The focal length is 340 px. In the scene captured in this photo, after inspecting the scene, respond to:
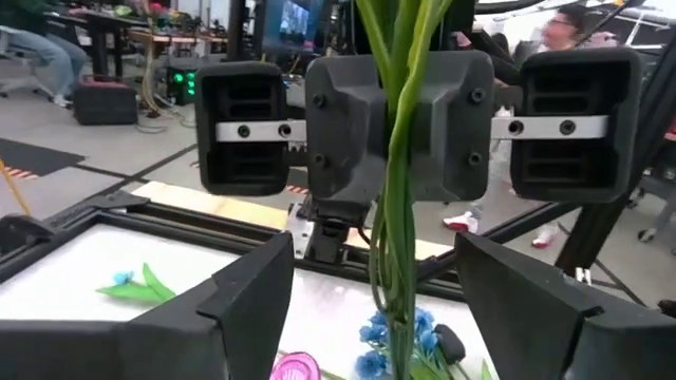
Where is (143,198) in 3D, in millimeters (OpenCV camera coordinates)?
(-339, 10, 583)

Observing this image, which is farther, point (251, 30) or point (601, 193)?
point (251, 30)

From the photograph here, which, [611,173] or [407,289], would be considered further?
[611,173]

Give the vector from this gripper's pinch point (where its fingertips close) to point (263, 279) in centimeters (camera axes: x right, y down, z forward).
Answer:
(-2.8, 0.1, -2.9)

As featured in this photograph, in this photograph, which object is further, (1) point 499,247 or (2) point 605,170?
(2) point 605,170

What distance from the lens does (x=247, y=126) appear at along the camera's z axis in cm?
16.0

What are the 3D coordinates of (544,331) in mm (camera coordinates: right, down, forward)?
(39, 27, 65)

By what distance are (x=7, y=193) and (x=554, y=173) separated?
9.078 ft

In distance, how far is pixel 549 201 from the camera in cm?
14.7

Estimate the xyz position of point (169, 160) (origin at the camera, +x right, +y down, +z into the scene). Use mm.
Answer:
(-1432, -271, 2849)

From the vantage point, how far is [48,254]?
44.9cm

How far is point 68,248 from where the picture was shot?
0.466 meters

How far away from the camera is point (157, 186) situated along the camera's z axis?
2.194 ft

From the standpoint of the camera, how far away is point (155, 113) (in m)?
3.759

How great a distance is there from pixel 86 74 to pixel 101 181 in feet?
6.099

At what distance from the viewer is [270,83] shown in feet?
0.539

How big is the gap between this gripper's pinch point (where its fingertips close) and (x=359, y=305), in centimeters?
39.2

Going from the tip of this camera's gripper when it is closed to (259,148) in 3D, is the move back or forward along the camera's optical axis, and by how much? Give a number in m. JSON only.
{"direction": "forward", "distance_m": 0.061}

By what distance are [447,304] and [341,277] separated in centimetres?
16.4

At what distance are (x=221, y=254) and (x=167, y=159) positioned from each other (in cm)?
269.9

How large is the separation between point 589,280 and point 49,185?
2784 millimetres

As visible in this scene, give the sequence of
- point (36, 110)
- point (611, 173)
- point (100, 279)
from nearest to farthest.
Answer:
1. point (611, 173)
2. point (100, 279)
3. point (36, 110)

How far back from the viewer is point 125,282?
16.21 inches

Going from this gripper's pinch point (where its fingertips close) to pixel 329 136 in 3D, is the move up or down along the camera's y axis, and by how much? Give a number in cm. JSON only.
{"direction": "up", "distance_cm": 4.1}

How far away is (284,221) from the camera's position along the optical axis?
24.79 inches

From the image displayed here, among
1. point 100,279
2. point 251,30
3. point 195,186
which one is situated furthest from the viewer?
point 195,186
